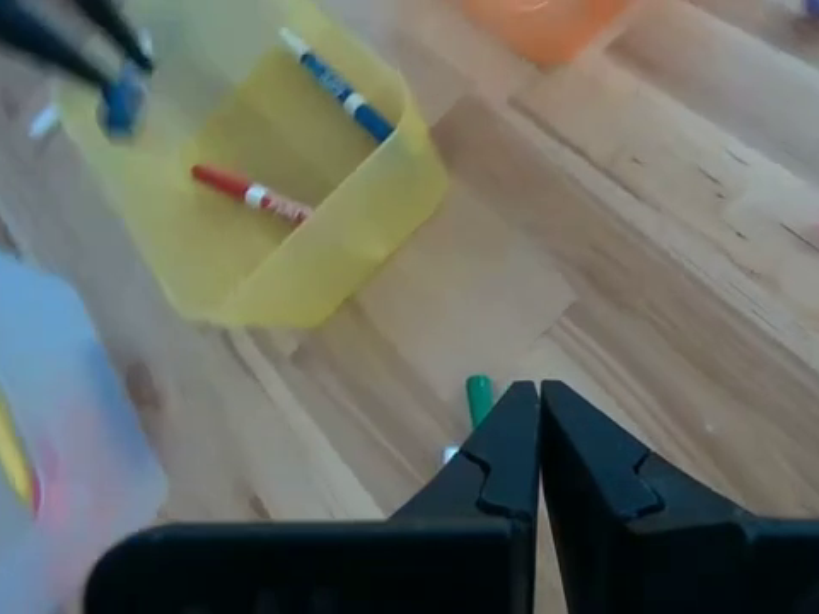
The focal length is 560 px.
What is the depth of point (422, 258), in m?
0.266
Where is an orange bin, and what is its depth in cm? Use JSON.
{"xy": [545, 26], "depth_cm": 24.2}
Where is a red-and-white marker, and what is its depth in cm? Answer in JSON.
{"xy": [231, 185], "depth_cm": 30.1}
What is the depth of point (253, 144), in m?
0.319
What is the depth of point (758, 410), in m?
0.206
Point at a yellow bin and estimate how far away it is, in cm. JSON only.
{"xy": [243, 113], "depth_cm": 32.8}
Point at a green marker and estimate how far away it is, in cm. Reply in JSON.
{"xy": [482, 386], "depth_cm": 23.3}
